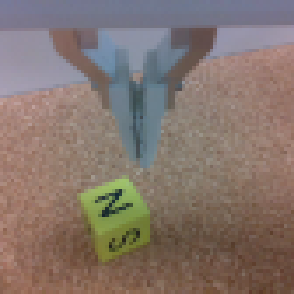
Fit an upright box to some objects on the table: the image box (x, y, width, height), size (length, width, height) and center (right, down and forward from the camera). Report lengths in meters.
1. yellow letter cube: [77, 178, 73, 84], [0.037, 0.034, 0.038], [-0.022, 0.050, 0.248] m

